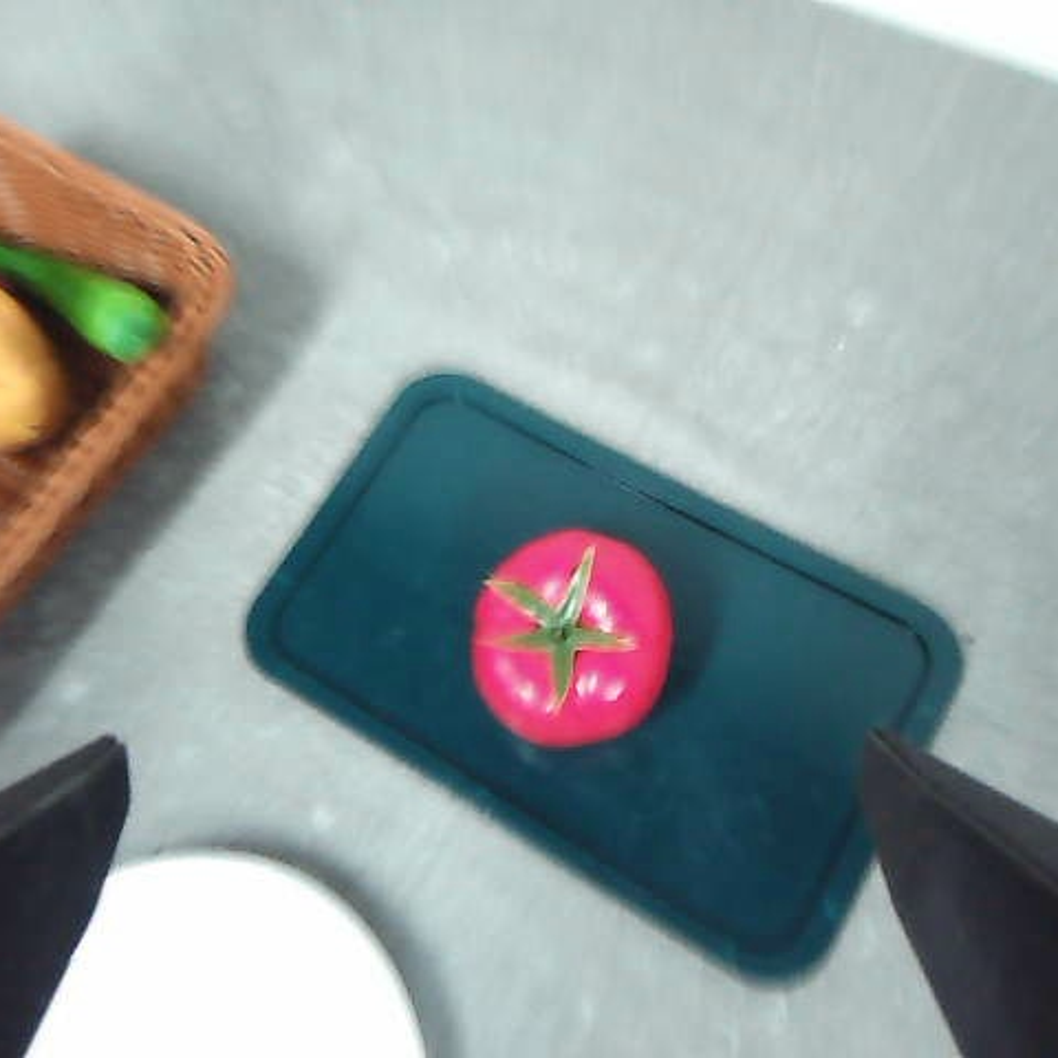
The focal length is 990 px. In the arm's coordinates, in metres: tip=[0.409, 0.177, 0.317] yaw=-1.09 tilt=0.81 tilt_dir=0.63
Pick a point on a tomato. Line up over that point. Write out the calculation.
Tomato: pixel (571, 638)
Where the gripper would land: (596, 916)
Offset right in the picture ~ -0.003 m
Offset up in the picture ~ 0.086 m
Picture right, in the arm's axes = (cos(yaw), sin(yaw)) = (cos(-1.09), sin(-1.09)) = (0.462, -0.887)
Picture up, in the arm's axes = (-sin(yaw), cos(yaw)) = (0.887, 0.462)
Move = offset right * picture right + offset up * picture up = -0.003 * (0.462, -0.887) + 0.086 * (0.887, 0.462) = (0.075, 0.042) m
New position = tip + move = (0.409, 0.177) + (0.075, 0.042) = (0.484, 0.219) m
Distance to move = sqrt(0.075**2 + 0.042**2) = 0.086 m
Already lined up (within 0.02 m)? 0.086 >= 0.02, so no
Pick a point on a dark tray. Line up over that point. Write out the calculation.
Dark tray: pixel (713, 816)
Where the gripper would land: (596, 916)
Offset right in the picture ~ 0.045 m
Offset up in the picture ~ 0.035 m
Picture right, in the arm's axes = (cos(yaw), sin(yaw)) = (cos(-1.09), sin(-1.09)) = (0.462, -0.887)
Picture up, in the arm's axes = (-sin(yaw), cos(yaw)) = (0.887, 0.462)
Move = offset right * picture right + offset up * picture up = 0.045 * (0.462, -0.887) + 0.035 * (0.887, 0.462) = (0.052, -0.024) m
New position = tip + move = (0.409, 0.177) + (0.052, -0.024) = (0.461, 0.153) m
Distance to move = sqrt(0.052**2 + (-0.024)**2) = 0.057 m
Already lined up (within 0.02 m)? 0.057 >= 0.02, so no
